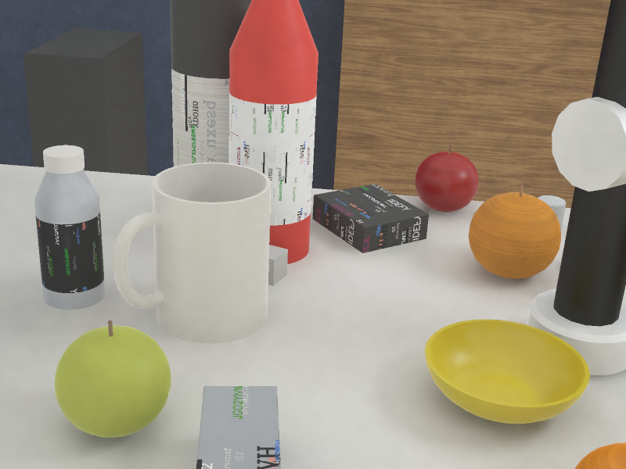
Can you estimate how wide the mug actually is? Use mm.

115

How much does the bottle at column 69, row 231 measure along its longest side? Use mm.

131

How wide is the bottle at column 69, row 231 where the fingers would close on it? Use mm.

48

dist the bottle at column 69, row 231 to the bowl at column 505, row 370? Use mm.

345

Which one is closer to the lens, the bowl or the box at column 370, row 217, in this image?

bowl

